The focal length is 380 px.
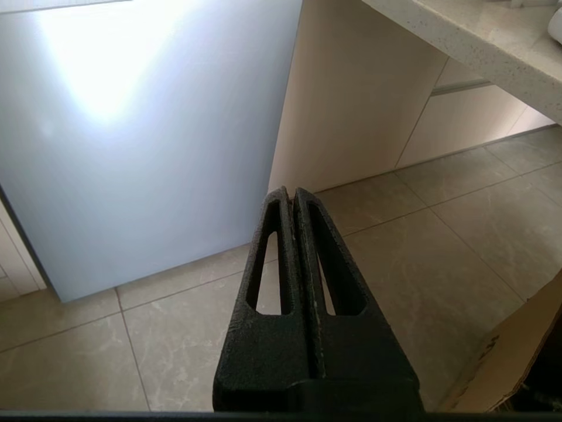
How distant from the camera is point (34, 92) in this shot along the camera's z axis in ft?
2.017

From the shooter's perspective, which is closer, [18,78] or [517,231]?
[18,78]

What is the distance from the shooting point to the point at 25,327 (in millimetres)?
987

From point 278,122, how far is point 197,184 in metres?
0.255

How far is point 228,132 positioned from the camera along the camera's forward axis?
0.884 meters

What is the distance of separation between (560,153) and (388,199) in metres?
1.053

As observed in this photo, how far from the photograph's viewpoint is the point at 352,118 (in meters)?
1.199

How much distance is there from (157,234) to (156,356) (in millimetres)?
326

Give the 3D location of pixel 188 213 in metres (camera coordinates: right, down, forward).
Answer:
(-0.251, 0.004, 1.008)

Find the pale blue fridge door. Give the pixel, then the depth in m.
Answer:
(117,147), 0.766 m

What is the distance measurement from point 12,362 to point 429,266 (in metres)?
1.288

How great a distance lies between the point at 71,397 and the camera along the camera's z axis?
90.0 centimetres

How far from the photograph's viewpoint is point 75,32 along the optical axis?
0.586 meters

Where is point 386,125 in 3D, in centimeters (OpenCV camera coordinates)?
(35.3, -29.2, 131.0)

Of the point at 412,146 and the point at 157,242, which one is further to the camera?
the point at 412,146

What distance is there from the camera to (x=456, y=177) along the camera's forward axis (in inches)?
66.60

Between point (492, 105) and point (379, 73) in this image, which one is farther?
point (492, 105)

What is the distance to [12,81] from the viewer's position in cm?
58.8
